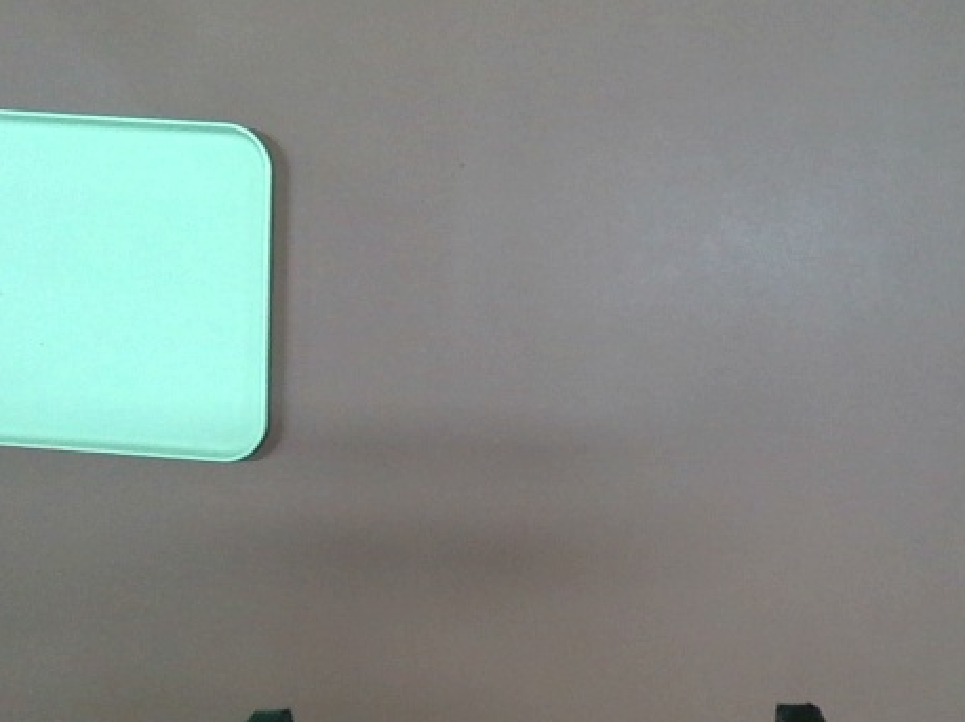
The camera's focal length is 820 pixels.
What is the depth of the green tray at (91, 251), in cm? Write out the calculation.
Actual size: about 26.6 cm
Edge pixels: (78, 450), (98, 118)
Size in the image = sqrt((98 - 78)^2 + (450 - 118)^2) = 333 px
Depth = focal length * actual size / size in the image = 820 * 26.6 / 333 = 65.5 cm
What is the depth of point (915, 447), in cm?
64.3
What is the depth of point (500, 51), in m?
0.62
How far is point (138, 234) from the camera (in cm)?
64.4
